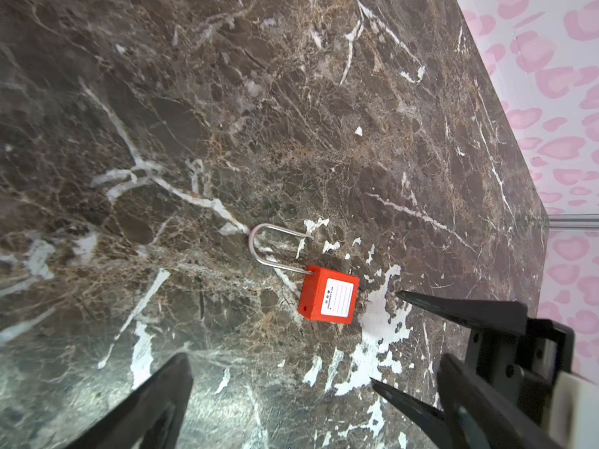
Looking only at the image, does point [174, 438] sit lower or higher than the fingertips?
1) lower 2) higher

1) lower

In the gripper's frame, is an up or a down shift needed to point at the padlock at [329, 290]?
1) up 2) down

2) down

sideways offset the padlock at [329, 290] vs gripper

right 1.7 cm

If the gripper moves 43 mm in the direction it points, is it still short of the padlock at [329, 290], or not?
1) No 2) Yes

2) Yes

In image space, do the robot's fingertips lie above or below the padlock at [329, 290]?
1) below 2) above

1) below

